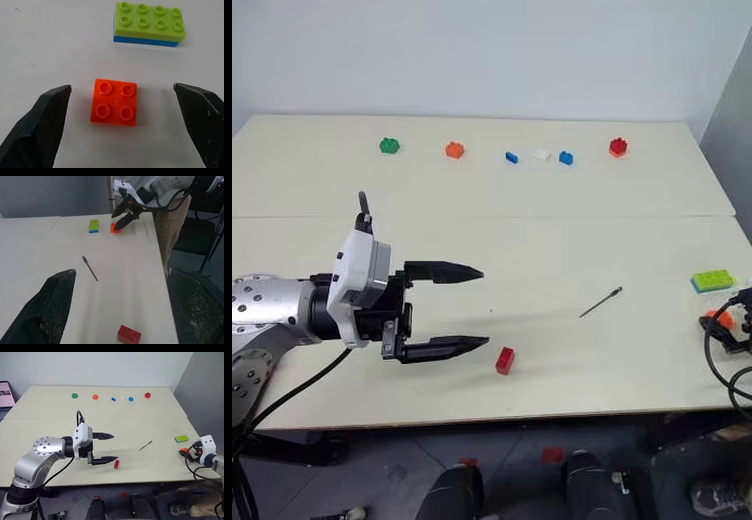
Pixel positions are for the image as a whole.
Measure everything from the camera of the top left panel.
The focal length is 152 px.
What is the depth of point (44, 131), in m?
0.06
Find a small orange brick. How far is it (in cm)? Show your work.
Pixel: (114, 102)
Opposite edges: (92, 100), (136, 105)
Span in the image = sqrt((136 - 92)^2 + (105 - 100)^2) = 44 px
True span ≈ 2.9 cm
Depth = focal length * true span / span in the image = 152 * 2.9 / 44 = 10.0 cm
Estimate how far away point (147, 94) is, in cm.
11.8
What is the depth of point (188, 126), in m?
0.08
